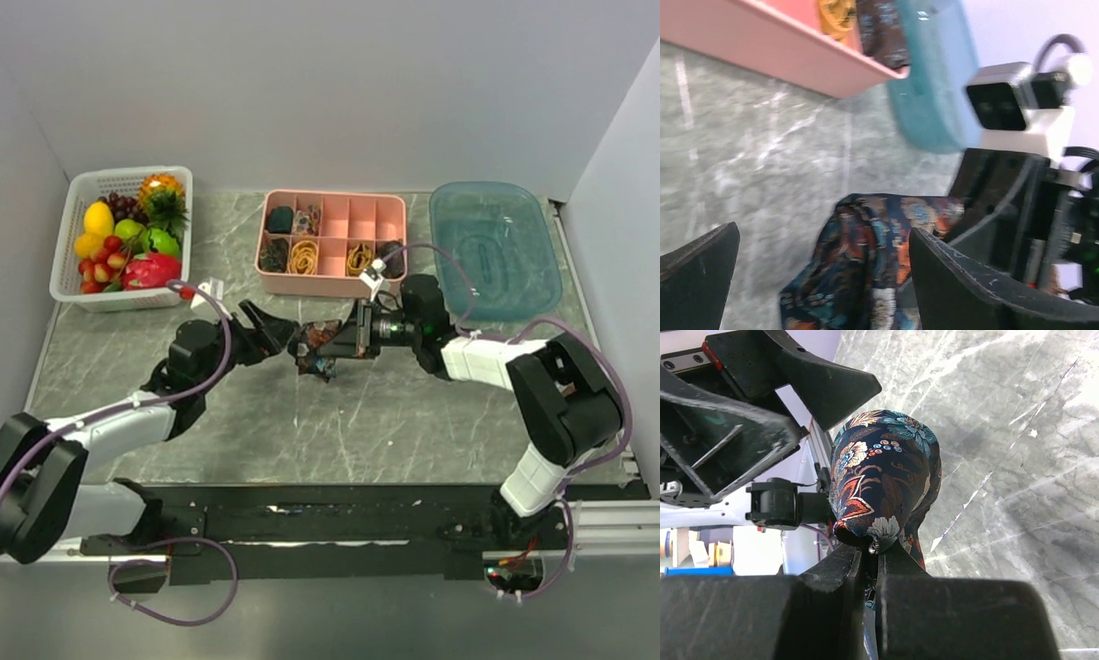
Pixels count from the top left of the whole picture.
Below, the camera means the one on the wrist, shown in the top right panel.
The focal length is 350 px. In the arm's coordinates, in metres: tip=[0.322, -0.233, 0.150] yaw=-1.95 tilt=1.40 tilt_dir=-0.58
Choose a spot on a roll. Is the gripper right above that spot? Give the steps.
Roll: at (864, 279)
Going straight down, the gripper lands at: (678, 272)
Error right in the image ≈ 0.035 m
Error up in the image ≈ -0.014 m
Image right, in the arm's axes = (cos(yaw), sin(yaw)) = (cos(-1.95), sin(-1.95)) = (-0.370, -0.929)
Image up, in the arm's axes = (-sin(yaw), cos(yaw)) = (0.929, -0.370)
Move = error right × image right + error up × image up = 0.035 × (-0.370, -0.929) + (-0.014) × (0.929, -0.370) = (-0.026, -0.027) m
Target = tip + move = (0.322, -0.233) + (-0.026, -0.027) = (0.296, -0.260) m
Length of the move = √((-0.026)² + (-0.027)²) = 0.037 m
Lined up (within 0.02 m)? 0.037 ≥ 0.02, so no
